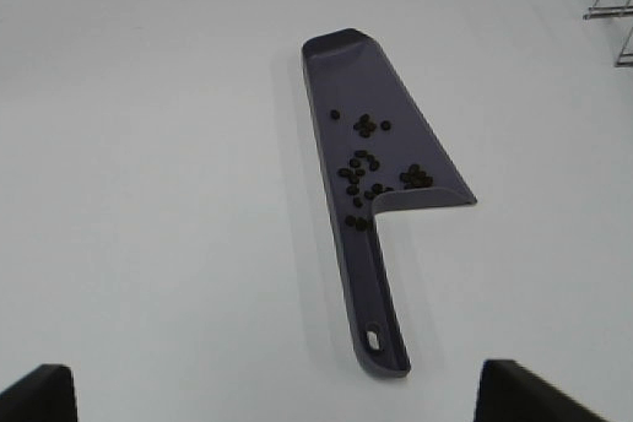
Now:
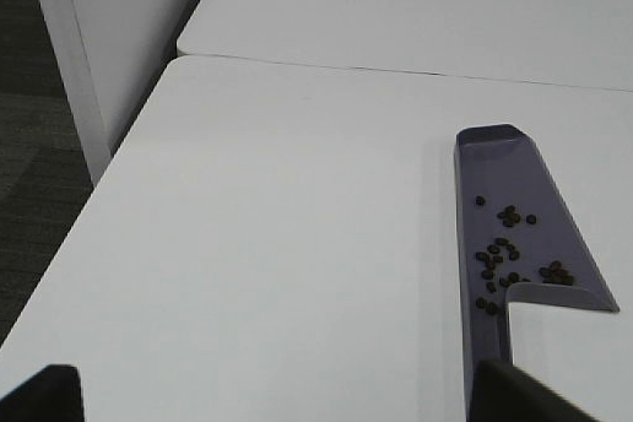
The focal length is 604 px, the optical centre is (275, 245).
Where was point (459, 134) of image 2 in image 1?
[304, 46]
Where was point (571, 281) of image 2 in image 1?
[430, 182]
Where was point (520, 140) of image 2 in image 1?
[365, 43]
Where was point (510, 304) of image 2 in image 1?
[377, 216]
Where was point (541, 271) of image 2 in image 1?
[401, 177]
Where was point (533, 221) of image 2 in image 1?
[387, 127]
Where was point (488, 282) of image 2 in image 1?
[354, 198]
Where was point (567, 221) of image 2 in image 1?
[419, 121]
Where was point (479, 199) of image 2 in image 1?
[333, 113]
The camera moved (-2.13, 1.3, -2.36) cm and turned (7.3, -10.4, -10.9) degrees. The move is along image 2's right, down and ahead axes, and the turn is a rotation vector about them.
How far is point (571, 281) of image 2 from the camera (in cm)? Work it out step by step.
In image 1: (430, 182)
Lens distortion: small
With the camera's turn undone = (430, 182) rotated by (-7.3, 10.4, 10.9) degrees = (555, 301)
Disparity in y = 301 - 281 = 20 px
Pixels from centre = 301 - 245 = 56 px
Depth = (focal length × move down - pixels from centre × move ahead) / disparity = (604 × 1.3 - 56 × (-2.36)) / 20 = (785.2 - (-132.16)) / 20 = 917.36 / 20 = 45.9 cm
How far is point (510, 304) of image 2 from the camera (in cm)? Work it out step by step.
In image 1: (377, 216)
Lens distortion: small
With the camera's turn undone = (377, 216) rotated by (-7.3, 10.4, 10.9) degrees = (491, 325)
Disparity in y = 325 - 304 = 21 px
Pixels from centre = 325 - 245 = 80 px
Depth = (focal length × move down - pixels from centre × move ahead) / disparity = (604 × 1.3 - 80 × (-2.36)) / 21 = (785.2 - (-188.8)) / 21 = 974 / 21 = 46.4 cm
